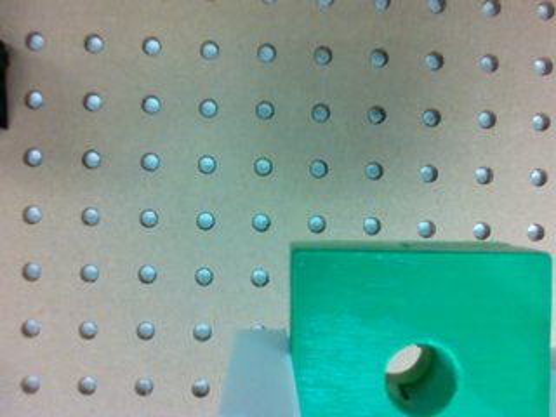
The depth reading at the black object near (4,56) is 232 mm.
